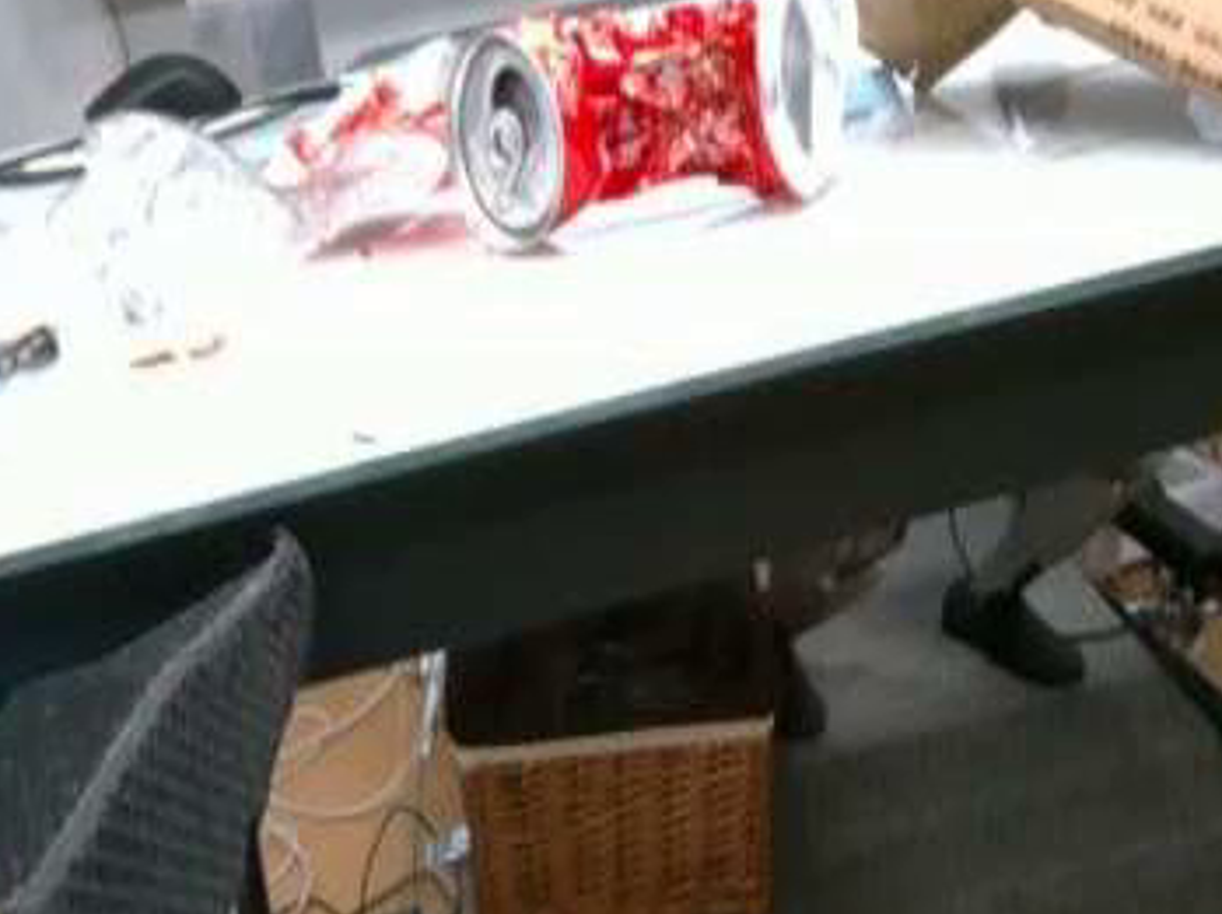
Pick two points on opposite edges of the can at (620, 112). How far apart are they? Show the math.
Real size ≈ 13.1 cm
Endpoints: (454, 143), (840, 72)
Size in pixels = √((840 − 454)² + (143 − 72)²) = 392 px
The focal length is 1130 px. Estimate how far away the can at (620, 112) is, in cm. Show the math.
Depth = focal length × real size ÷ size in pixels = 1130 × 13.1 ÷ 392 = 37.8 cm
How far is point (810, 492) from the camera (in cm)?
28.2
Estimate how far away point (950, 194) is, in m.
0.354
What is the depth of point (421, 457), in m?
0.261
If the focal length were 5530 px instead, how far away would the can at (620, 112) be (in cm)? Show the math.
Depth = focal length × real size ÷ size in pixels = 5530 × 13.1 ÷ 392 = 184.8 cm
